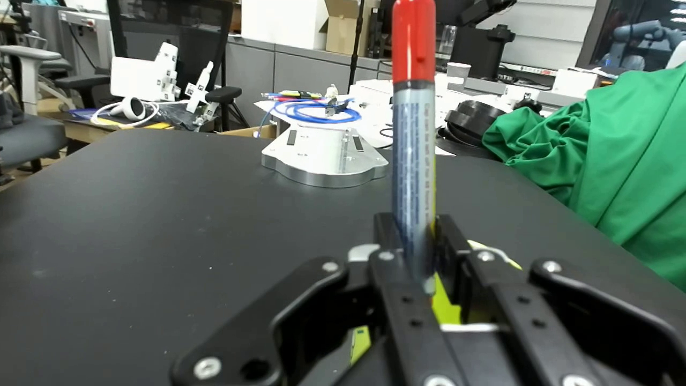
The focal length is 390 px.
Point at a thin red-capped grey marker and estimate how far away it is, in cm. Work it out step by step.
Location: (414, 139)
Edges: (393, 140), (435, 140)
Size in the image = 435 − 393 = 42 px
Actual size ≈ 1.7 cm
Distance = focal length × actual size / size in the image = 390 × 1.7 / 42 = 15.8 cm
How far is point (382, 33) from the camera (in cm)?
248.0
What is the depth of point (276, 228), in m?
0.41
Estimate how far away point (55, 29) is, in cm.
311.8
